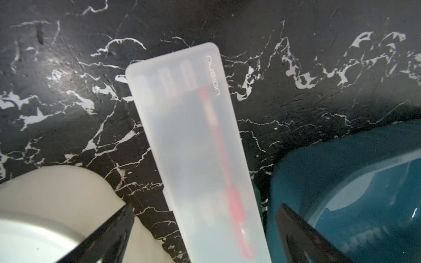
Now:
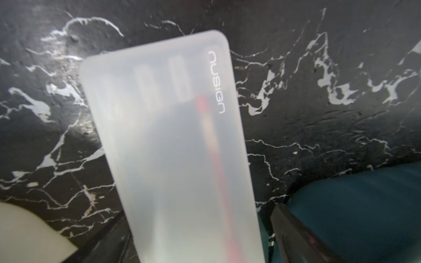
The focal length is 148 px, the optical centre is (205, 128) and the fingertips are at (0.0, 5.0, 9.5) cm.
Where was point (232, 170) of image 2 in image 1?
[228, 141]
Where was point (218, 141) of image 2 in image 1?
[216, 117]
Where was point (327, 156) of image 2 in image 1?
[301, 129]
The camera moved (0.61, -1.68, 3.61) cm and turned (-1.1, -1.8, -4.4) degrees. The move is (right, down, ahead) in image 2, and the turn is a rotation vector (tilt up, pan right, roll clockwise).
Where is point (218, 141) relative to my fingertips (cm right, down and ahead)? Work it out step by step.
Same point in image 1: (216, 117)
Lens distortion: small
Without the rotation = (216, 117) rotated by (1.1, 1.8, 4.4) degrees = (222, 115)
Shift in y = 115 − 141 = -26 px
Pixels from centre = 115 − 128 = -13 px
Depth = (focal length × move down − pixels from centre × move ahead) ÷ shift = (148 × (-1.68) − (-13) × 3.61) ÷ (-26) = (-248.64 − (-46.93)) ÷ (-26) = -201.71 ÷ (-26) = 7.8 cm
Right of the camera = (x − centre x) × depth ÷ focal length = (218 − 205) × 7.8 ÷ 148 = 0.7 cm
Down from the camera = (y − centre y) × depth ÷ focal length = (141 − 128) × 7.8 ÷ 148 = 0.7 cm
Offset = (right, down, depth) − fingertips = (0.7, 0.7, 7.8) − (0.0, 5.0, 9.5) = (0.7, -4.3, -1.7) cm
Would closing now pinch that exact spot? no
